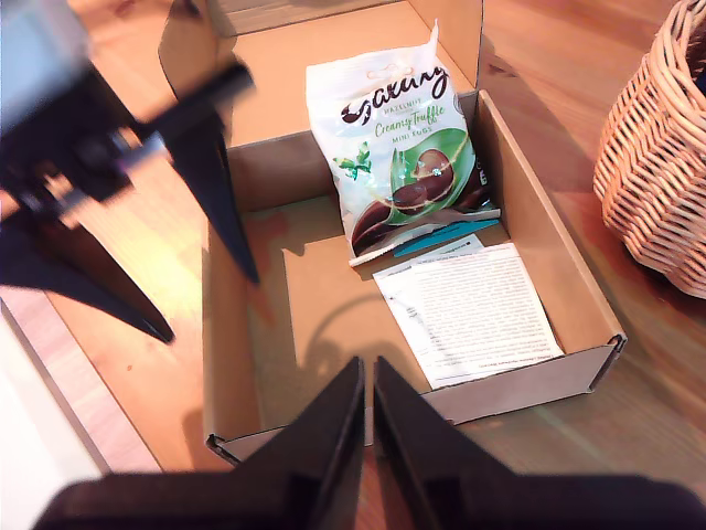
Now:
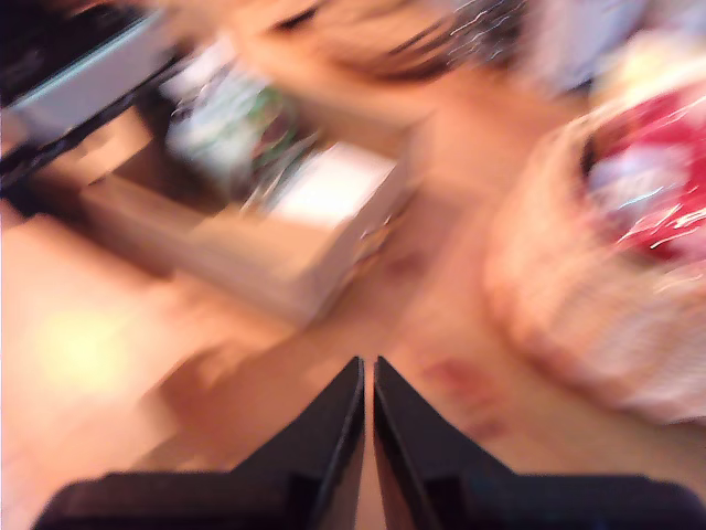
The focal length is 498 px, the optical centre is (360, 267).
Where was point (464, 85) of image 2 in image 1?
out of view
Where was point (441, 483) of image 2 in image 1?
on the gripper
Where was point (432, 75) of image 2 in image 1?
out of view
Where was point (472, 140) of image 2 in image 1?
[551, 48]
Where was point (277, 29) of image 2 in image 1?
out of view
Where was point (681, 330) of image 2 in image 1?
out of view
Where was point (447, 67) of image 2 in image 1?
out of view
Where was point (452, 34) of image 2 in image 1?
out of view
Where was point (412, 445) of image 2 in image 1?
on the gripper
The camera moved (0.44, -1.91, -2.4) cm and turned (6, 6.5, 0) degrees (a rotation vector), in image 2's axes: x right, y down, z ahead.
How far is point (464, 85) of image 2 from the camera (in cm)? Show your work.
Match in image 1: out of view, so can't triangulate
Depth ≈ 58.5 cm
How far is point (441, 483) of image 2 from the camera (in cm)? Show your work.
Match in image 1: it moves with the camera, so can't triangulate
Depth ≈ 6.4 cm
